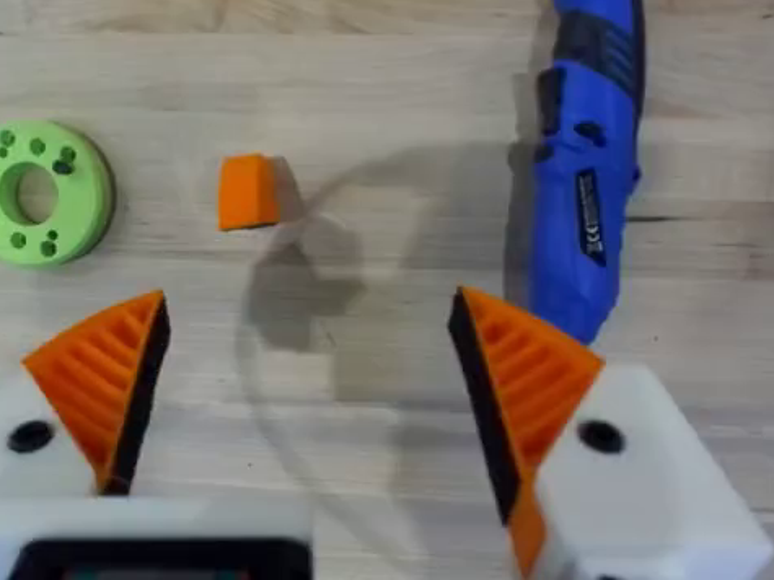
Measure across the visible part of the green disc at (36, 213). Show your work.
True size ~ 8.5 cm
Edge pixels: (36, 121), (36, 264)
Apparent size = 264 - 121 = 143 px
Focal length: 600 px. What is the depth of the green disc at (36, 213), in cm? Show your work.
Depth = focal length * true size / apparent size = 600 * 8.5 / 143 = 35.7 cm
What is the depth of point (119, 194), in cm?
37.3
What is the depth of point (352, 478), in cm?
38.0
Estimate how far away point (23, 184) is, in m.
0.38
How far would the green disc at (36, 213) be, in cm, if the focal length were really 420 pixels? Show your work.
Depth = focal length * true size / apparent size = 420 * 8.5 / 143 = 25.0 cm
